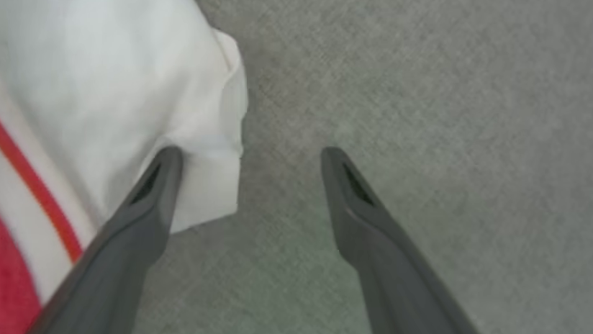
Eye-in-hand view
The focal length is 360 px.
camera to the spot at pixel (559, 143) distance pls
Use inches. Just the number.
6.7
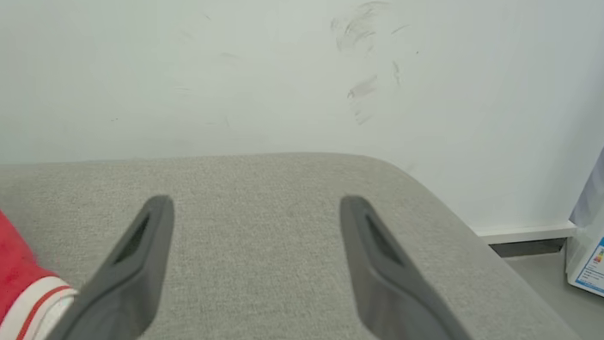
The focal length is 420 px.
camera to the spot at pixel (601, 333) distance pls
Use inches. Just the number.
31.0
